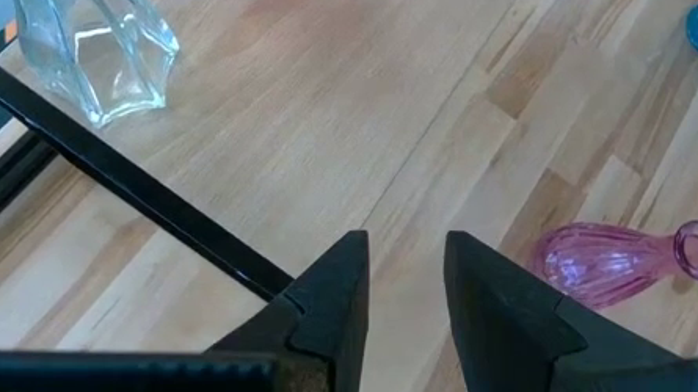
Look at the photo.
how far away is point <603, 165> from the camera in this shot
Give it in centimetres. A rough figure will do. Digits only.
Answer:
45
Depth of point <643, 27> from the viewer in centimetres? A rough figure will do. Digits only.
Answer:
49
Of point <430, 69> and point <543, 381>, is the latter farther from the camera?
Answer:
nope
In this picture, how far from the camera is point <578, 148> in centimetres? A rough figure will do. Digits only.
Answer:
45
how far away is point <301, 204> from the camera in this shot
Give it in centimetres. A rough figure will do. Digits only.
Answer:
26
